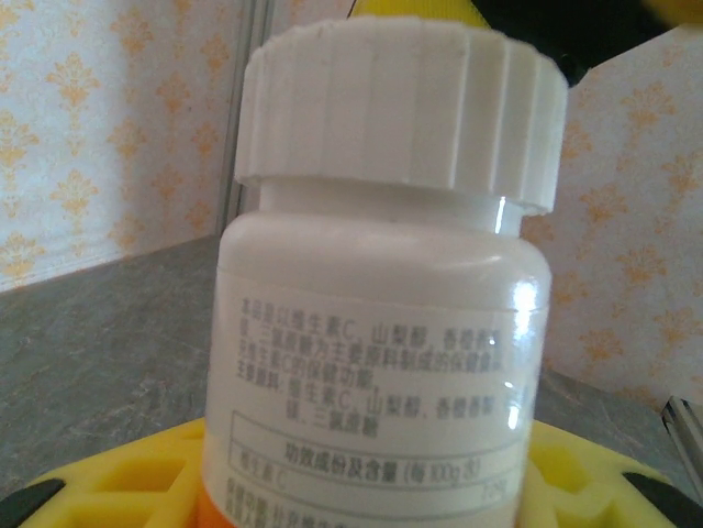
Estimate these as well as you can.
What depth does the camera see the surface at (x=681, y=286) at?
approx. 0.547 meters

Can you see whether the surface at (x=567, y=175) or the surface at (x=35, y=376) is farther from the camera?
the surface at (x=567, y=175)

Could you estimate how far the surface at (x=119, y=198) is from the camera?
approx. 0.563 meters

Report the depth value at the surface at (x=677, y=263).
approx. 0.542 meters

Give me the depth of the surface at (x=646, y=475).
approx. 0.061 meters

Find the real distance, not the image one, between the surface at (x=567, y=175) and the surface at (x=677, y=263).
approx. 0.175 meters

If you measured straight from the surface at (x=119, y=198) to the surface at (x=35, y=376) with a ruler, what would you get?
approx. 0.273 meters

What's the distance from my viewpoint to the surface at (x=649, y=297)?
approx. 0.563 meters

